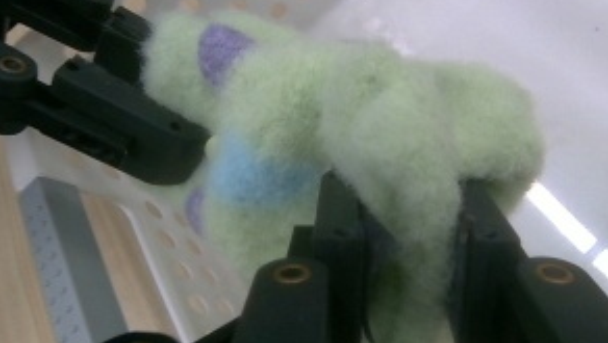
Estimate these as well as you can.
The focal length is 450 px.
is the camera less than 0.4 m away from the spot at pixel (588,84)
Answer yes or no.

yes

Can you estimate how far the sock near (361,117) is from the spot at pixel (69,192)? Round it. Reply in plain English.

Estimated: 0.12 m.

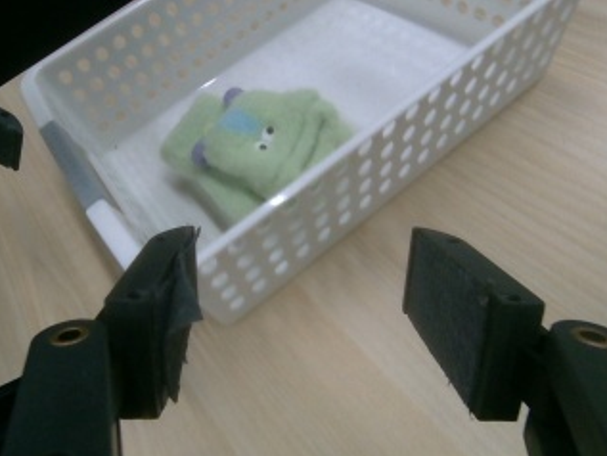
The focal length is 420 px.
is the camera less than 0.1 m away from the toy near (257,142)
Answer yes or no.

no

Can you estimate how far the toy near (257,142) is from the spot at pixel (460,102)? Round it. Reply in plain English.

Estimated: 0.11 m.

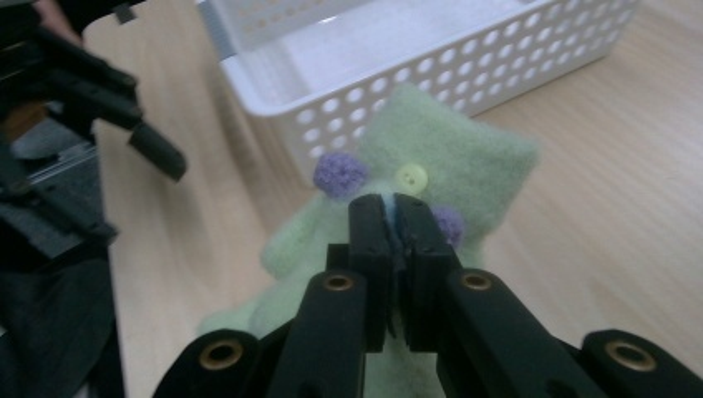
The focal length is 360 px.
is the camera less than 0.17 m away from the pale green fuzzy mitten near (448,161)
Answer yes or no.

yes

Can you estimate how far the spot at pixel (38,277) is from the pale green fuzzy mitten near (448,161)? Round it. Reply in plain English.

Estimated: 0.43 m.

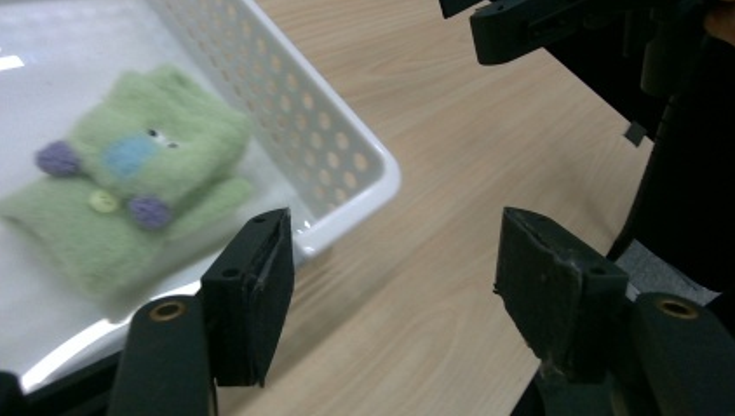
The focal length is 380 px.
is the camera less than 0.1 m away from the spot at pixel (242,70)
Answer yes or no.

no

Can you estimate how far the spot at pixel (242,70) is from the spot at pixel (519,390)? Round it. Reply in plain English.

Estimated: 0.27 m.

